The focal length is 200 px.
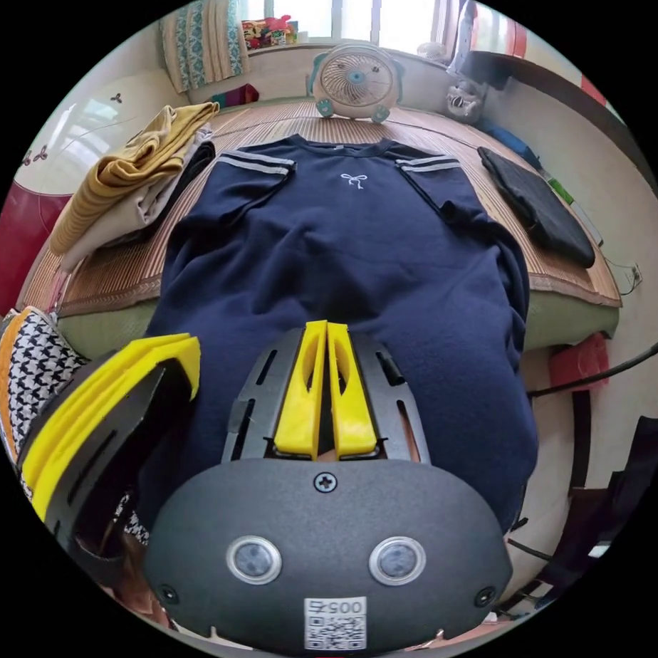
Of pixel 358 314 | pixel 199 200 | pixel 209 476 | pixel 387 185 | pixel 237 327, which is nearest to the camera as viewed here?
pixel 209 476

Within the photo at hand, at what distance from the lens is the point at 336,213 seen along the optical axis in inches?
9.63

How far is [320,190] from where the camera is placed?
266mm

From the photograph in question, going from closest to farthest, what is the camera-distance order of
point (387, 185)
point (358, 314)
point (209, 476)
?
point (209, 476) → point (358, 314) → point (387, 185)

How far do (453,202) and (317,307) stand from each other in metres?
0.252

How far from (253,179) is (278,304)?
247mm

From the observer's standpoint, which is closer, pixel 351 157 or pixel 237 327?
pixel 237 327

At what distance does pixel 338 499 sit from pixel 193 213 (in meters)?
0.316

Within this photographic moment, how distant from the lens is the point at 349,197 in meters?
0.260

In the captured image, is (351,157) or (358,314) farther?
(351,157)

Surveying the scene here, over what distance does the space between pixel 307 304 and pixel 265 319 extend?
0.144ft

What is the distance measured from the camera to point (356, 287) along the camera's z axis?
0.199 meters

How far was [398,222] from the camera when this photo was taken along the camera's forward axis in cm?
24.4

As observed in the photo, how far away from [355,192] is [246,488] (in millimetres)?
345

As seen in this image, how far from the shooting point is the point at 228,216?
0.217 metres

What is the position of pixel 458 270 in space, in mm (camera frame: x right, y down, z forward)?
(160, -74, 210)

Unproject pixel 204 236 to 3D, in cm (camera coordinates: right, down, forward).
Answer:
(-16.2, -12.0, 21.2)

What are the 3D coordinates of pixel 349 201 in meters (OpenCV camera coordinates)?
(0.029, -0.185, 0.256)

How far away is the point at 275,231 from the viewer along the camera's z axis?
222 mm

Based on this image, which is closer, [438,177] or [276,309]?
[276,309]

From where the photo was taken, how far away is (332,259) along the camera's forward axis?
208mm

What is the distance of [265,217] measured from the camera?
0.762 feet

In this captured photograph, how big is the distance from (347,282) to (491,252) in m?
0.207
